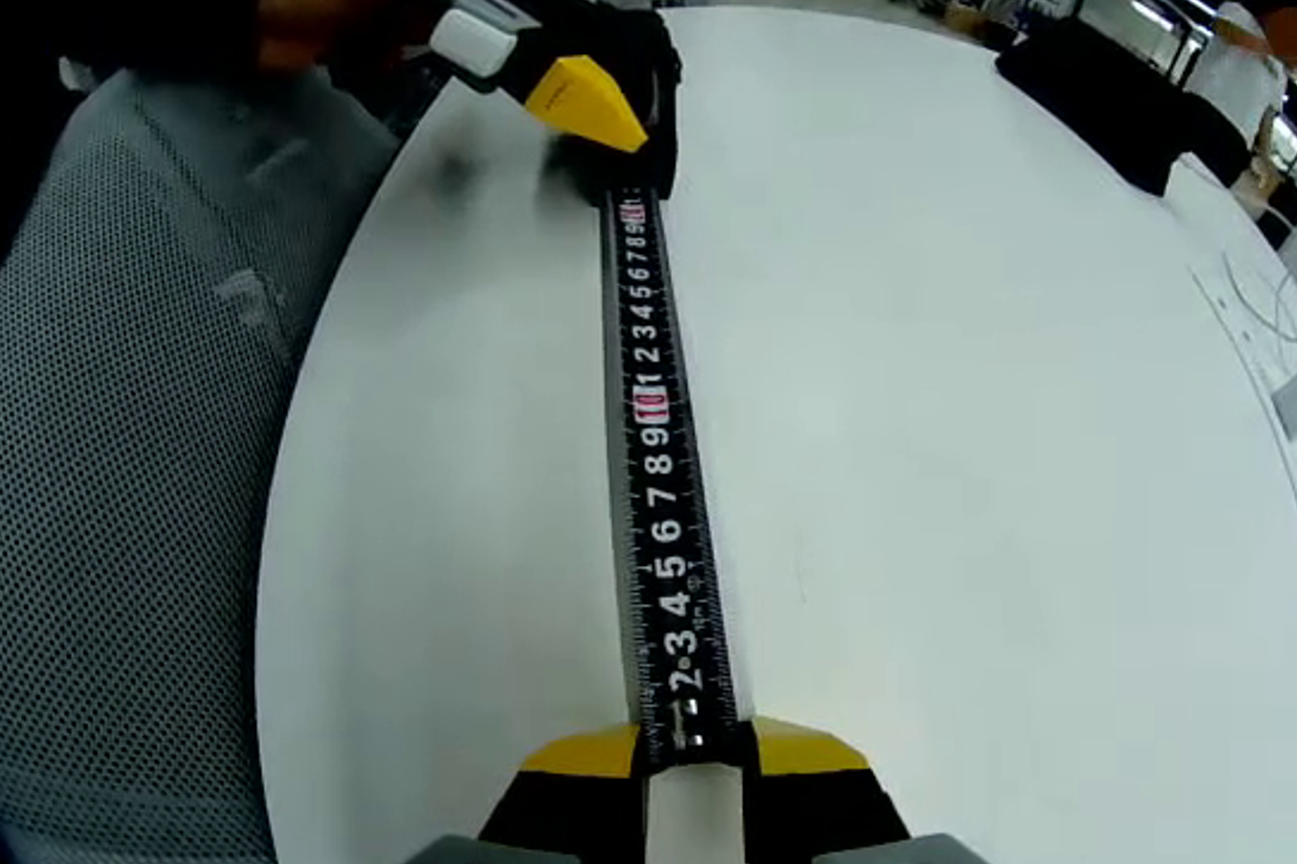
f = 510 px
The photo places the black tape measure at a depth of 13.2 centimetres.
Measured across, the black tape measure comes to 2.6 centimetres.
